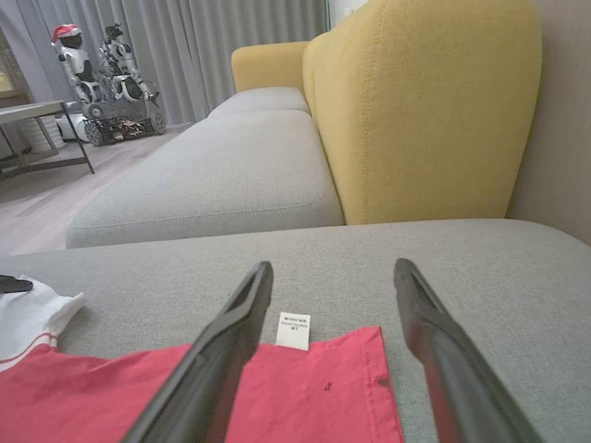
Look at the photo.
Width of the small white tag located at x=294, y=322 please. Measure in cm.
Something like 2.6 cm.

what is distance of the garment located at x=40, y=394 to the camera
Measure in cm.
Approximately 21.2 cm.

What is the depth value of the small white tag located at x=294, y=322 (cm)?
I'd estimate 26.0 cm.

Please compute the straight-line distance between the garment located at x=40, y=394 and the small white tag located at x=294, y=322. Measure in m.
Straight line: 0.193 m.

